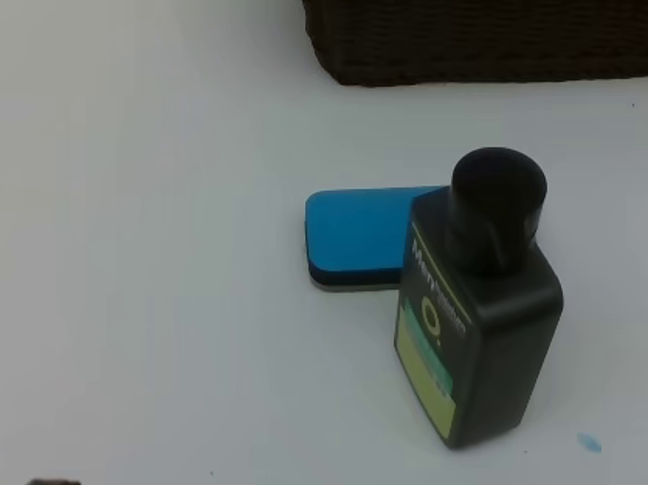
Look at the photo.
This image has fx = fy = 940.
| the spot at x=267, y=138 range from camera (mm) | 504 |
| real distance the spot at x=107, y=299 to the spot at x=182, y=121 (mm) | 117 |
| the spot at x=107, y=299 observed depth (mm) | 438 |
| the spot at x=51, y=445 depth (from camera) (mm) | 394 |
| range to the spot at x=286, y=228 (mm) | 467 |
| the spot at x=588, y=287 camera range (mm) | 451 |
